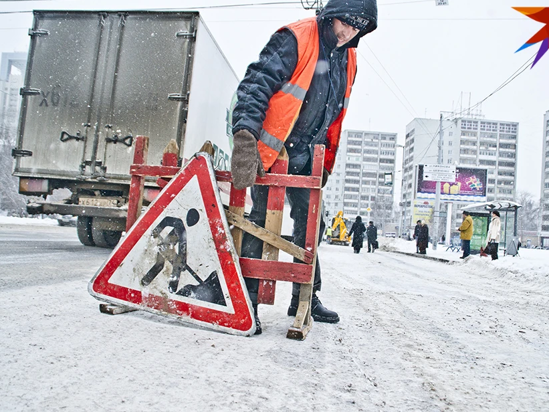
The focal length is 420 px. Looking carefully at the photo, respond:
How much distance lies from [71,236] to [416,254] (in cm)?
1421

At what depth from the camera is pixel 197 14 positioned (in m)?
6.24

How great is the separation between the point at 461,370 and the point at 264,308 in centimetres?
158

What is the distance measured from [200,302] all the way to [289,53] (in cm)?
150

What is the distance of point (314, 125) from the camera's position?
273 centimetres

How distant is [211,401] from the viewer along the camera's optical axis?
4.21ft

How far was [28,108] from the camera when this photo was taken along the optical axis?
6.59 m

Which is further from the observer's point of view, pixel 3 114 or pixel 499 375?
pixel 3 114

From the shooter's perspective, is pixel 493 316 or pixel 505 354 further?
pixel 493 316

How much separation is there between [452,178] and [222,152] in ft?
86.2

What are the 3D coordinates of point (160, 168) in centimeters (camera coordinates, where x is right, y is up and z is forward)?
(-69, 23, 256)

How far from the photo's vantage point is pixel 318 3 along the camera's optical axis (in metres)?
13.7

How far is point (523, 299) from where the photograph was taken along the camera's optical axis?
17.0ft

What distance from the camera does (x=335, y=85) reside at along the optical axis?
274 centimetres

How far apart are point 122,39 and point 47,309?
528 cm

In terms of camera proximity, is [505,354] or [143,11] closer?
[505,354]

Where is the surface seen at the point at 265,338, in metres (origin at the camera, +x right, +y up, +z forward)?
(-0.05, -0.67, 2.13)

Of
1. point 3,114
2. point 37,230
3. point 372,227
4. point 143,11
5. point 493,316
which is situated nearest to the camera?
point 493,316

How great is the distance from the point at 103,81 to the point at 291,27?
4856 millimetres

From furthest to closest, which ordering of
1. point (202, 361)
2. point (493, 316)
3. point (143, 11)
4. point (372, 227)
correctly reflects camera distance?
point (372, 227), point (143, 11), point (493, 316), point (202, 361)

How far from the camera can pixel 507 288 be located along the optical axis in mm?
6834

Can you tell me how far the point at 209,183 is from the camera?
233 centimetres

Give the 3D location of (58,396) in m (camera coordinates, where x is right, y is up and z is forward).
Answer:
(-0.63, -0.56, 1.23)
